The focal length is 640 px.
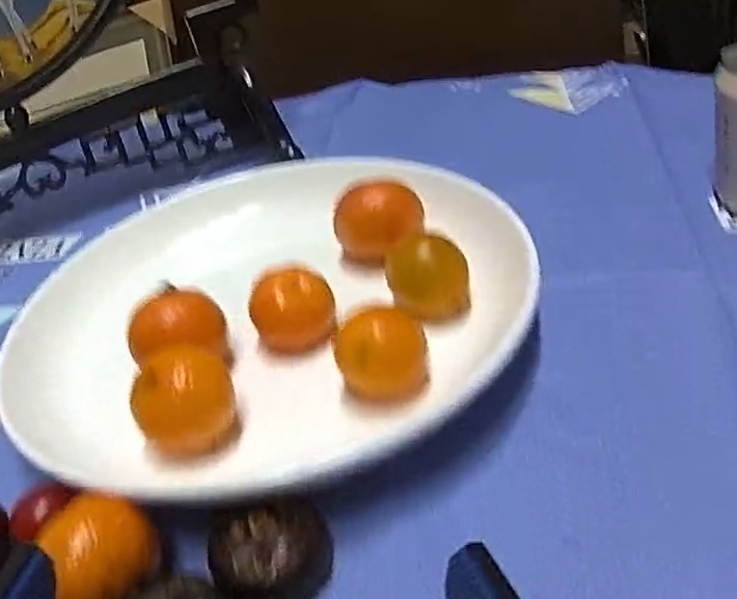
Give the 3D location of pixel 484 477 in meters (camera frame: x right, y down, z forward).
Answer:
(0.042, 0.061, 0.219)

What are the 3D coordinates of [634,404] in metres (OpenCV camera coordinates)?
(0.106, 0.037, 0.234)

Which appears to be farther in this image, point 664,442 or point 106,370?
point 106,370

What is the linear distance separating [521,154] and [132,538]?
35.6cm

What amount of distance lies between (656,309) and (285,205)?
0.221 meters

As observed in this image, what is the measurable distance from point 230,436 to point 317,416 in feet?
0.116

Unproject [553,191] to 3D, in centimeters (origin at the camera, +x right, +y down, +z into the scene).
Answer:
(11.5, -6.8, 38.0)

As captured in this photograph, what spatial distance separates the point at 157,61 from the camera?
1.137 m

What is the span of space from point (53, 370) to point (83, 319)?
0.045 metres

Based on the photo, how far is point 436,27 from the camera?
3.450ft

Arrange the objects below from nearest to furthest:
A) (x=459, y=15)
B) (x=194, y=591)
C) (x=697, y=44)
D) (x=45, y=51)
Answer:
(x=194, y=591)
(x=45, y=51)
(x=697, y=44)
(x=459, y=15)

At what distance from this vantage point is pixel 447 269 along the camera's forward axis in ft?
0.887

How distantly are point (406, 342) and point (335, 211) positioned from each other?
112mm

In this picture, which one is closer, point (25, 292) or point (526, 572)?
point (526, 572)

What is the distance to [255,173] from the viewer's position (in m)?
0.391

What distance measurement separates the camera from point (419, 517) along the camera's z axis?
8.20 inches

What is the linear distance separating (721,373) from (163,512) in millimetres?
233

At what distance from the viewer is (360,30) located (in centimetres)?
108.6

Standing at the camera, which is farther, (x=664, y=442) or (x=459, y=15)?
(x=459, y=15)

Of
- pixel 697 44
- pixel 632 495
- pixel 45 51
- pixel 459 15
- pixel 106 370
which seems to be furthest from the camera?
pixel 459 15

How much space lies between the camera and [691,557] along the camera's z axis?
6.89 inches

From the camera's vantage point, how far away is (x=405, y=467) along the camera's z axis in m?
0.228

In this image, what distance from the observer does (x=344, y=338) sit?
23.7 centimetres
